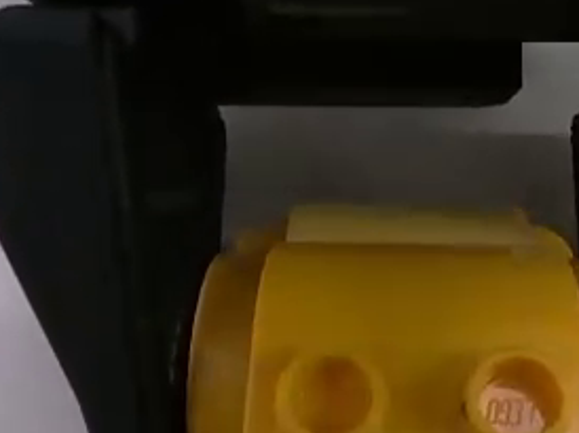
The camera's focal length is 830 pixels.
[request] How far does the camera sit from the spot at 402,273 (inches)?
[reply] 3.4 inches
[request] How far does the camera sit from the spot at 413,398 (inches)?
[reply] 3.0 inches
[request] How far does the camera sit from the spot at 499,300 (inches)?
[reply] 3.2 inches
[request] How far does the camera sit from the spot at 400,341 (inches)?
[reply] 3.1 inches
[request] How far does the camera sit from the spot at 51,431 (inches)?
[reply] 5.4 inches
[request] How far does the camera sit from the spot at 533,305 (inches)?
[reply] 3.2 inches
